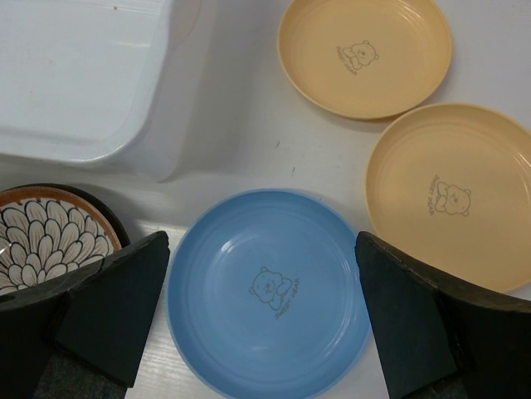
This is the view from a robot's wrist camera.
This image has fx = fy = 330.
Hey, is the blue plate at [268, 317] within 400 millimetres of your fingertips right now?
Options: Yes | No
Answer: Yes
